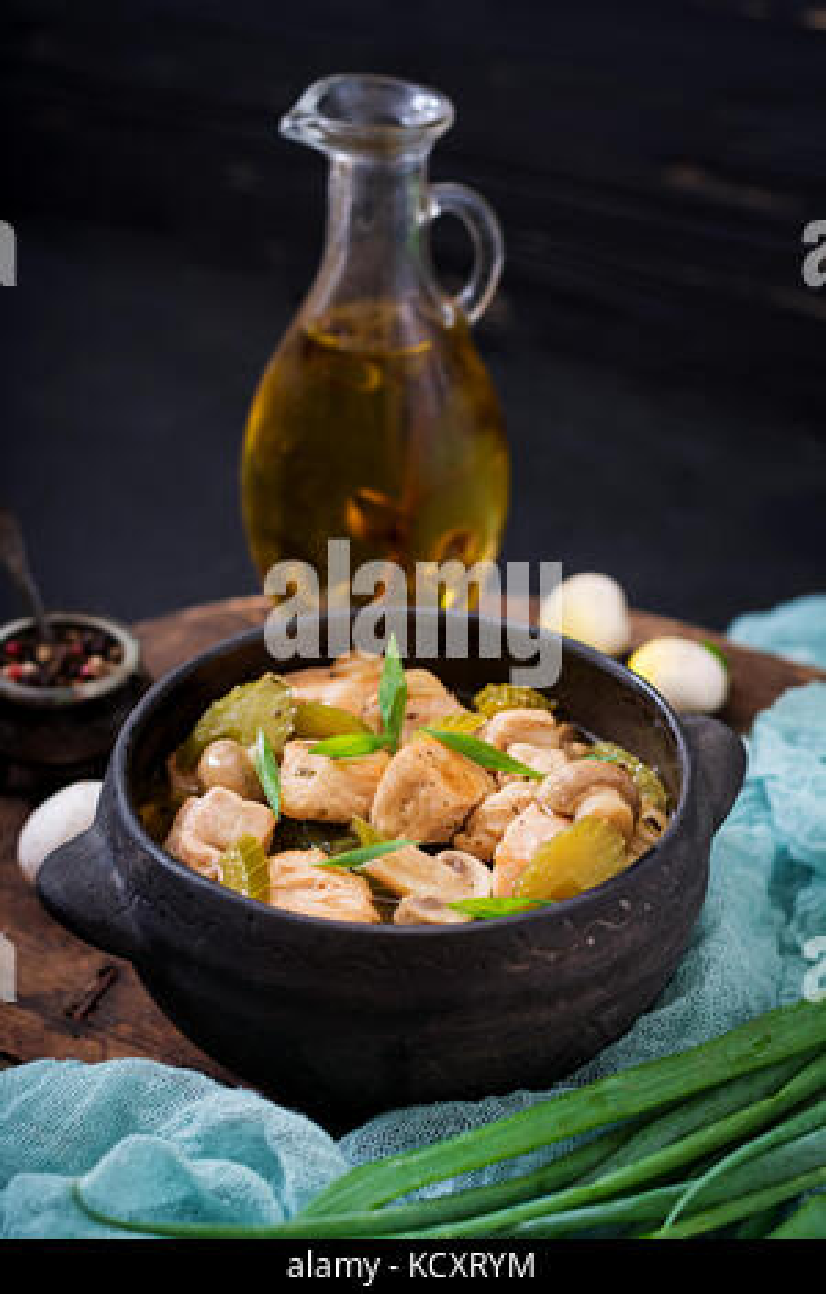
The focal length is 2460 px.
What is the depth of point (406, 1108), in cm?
70.3
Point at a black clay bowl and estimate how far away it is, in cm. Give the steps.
Location: (386, 976)
Endpoints: (61, 920), (700, 898)
Span in pixels = sqrt((700 - 61)^2 + (920 - 898)^2) = 639 px
Physical span ≈ 17.8 cm
Distance from the camera = focal length * physical span / span in pixels = 2460 * 17.8 / 639 = 68.5 cm
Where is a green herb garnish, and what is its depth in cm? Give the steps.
Location: (483, 752)
Endpoints: (422, 728), (543, 780)
Span in pixels = sqrt((543 - 422)^2 + (780 - 728)^2) = 132 px
Physical span ≈ 4.0 cm
Distance from the camera = focal length * physical span / span in pixels = 2460 * 4.0 / 132 = 74.5 cm
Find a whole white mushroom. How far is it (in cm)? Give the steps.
Location: (56, 824)
Endpoints: (20, 868), (94, 783)
Span in pixels = sqrt((94 - 20)^2 + (868 - 783)^2) = 113 px
Physical span ≈ 3.8 cm
Distance from the camera = focal length * physical span / span in pixels = 2460 * 3.8 / 113 = 82.7 cm
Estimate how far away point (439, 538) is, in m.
0.940
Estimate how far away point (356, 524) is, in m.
0.929
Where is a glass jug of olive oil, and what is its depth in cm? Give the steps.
Location: (381, 359)
Endpoints: (375, 557), (386, 78)
Span in pixels = sqrt((386 - 375)^2 + (557 - 78)^2) = 479 px
Physical span ≈ 18.1 cm
Distance from the camera = focal length * physical span / span in pixels = 2460 * 18.1 / 479 = 93.0 cm
